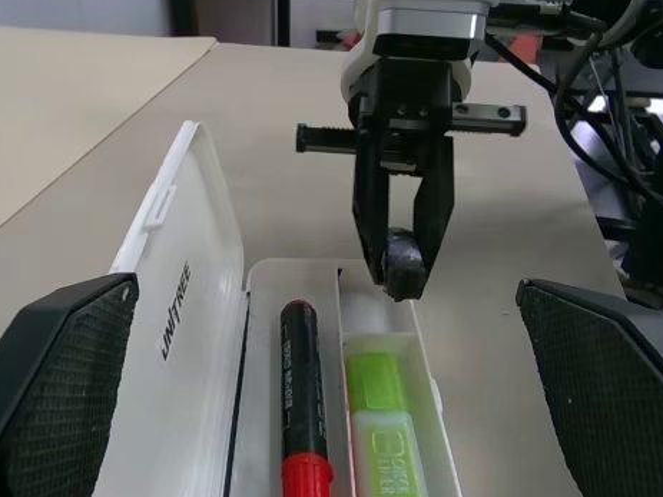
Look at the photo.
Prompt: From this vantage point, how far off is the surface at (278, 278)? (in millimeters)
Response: 322

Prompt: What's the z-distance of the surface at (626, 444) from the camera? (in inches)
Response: 2.8

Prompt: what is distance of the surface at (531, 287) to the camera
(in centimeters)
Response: 10.1

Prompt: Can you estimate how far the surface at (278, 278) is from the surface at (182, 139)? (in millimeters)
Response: 108

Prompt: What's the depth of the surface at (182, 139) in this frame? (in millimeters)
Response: 243

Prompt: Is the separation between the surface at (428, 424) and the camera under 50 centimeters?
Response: Yep.

